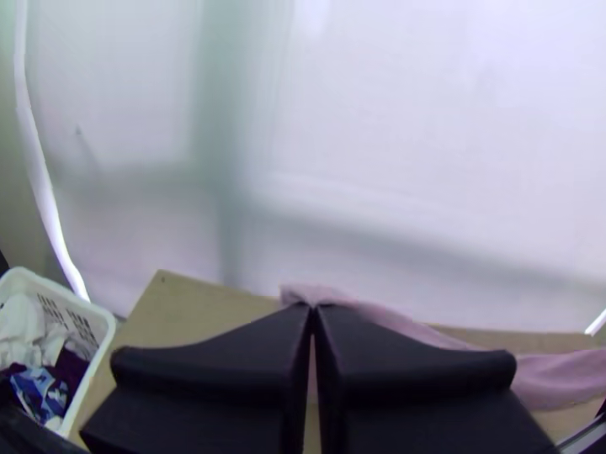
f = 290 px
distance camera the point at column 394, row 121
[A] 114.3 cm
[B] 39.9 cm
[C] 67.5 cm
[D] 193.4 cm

B

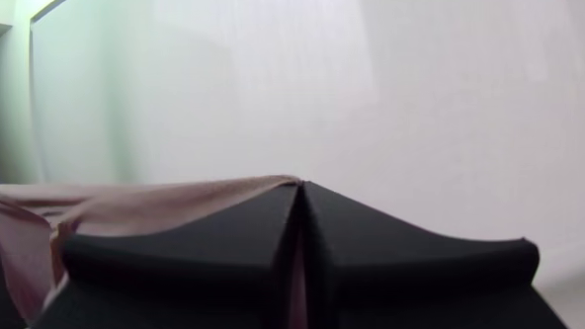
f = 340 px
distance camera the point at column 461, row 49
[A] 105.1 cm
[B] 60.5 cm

B

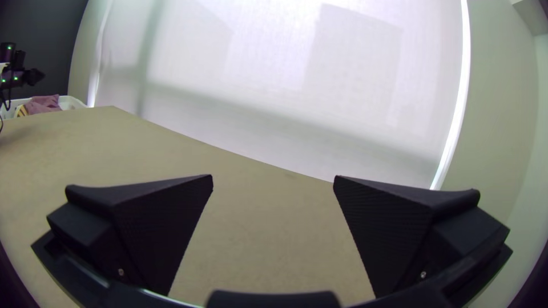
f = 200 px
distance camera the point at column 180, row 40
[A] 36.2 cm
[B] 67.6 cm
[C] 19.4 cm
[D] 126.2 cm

B

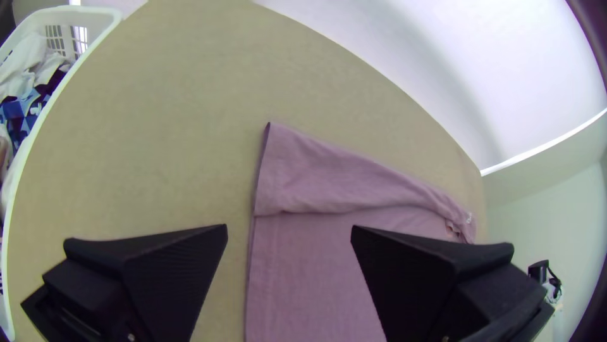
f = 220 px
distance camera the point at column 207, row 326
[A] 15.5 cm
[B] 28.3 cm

A

